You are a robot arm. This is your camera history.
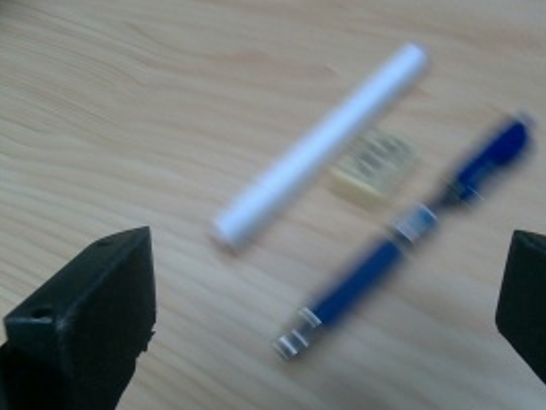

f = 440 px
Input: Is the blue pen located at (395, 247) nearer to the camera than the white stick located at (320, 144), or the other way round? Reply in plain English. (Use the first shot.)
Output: The blue pen is closest.
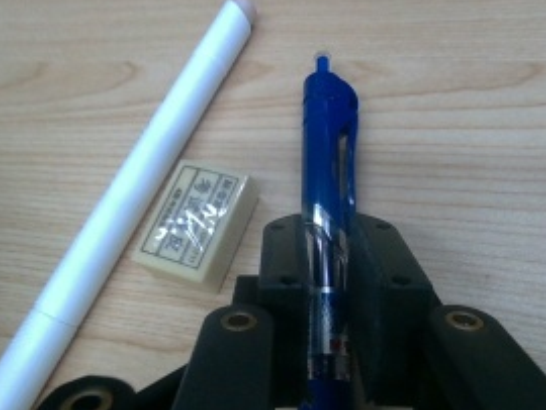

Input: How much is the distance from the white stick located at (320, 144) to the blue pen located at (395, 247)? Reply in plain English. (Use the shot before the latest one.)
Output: Estimated: 5.8 centimeters.
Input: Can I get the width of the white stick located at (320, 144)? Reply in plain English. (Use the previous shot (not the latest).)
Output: 1.5 centimeters
